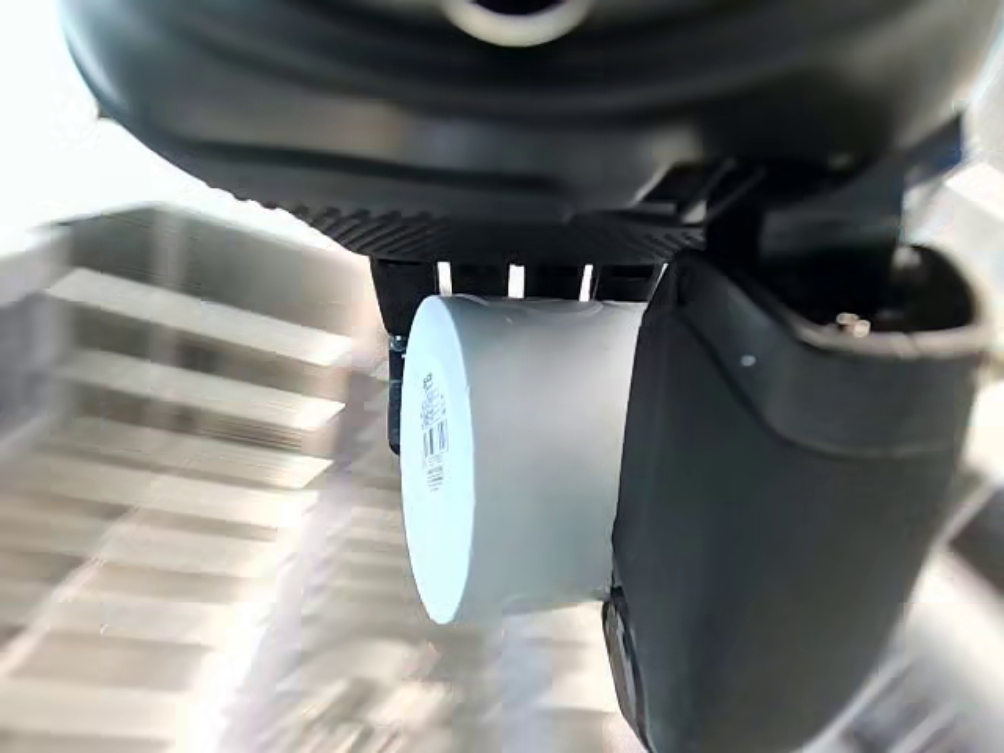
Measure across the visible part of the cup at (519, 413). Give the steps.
Physical span ≈ 5.3 cm
Edge pixels: (511, 612), (525, 302)
Span in pixels = √((525 − 511)² + (612 − 302)²) = 310 px
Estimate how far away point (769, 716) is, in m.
0.06
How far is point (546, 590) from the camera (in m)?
0.07
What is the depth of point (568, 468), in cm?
7.2
